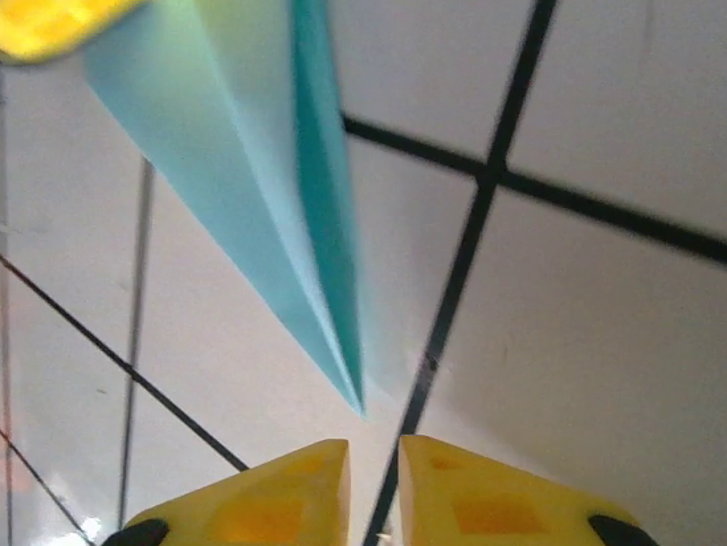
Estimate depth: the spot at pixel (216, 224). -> 13.6 cm
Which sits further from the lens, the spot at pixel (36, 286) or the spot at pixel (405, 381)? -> The spot at pixel (36, 286)
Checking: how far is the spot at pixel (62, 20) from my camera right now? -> 11.6 cm
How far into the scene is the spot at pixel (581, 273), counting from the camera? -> 8.5 cm
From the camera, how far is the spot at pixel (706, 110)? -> 7.1 cm
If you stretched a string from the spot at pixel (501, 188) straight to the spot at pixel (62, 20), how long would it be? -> 10.4 cm
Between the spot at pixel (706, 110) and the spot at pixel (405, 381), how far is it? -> 7.0 cm
